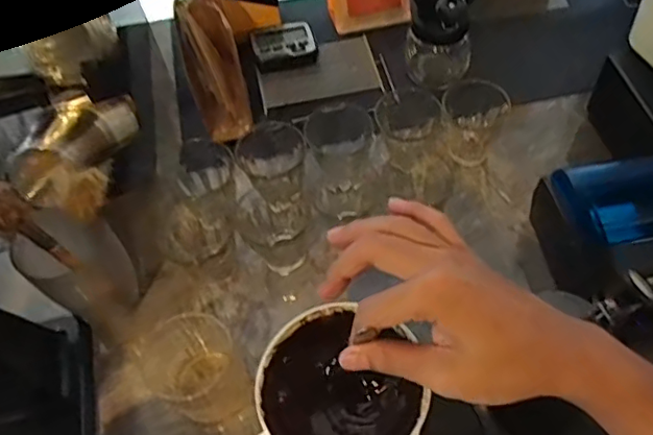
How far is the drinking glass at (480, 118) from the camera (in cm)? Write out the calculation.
Edges: (475, 79), (475, 167)
Physical size ≈ 10.8 cm
Size in the image = 167 − 79 = 88 px
Focal length ≈ 590 px
Depth = focal length × physical size / size in the image = 590 × 10.8 / 88 = 72.4 cm
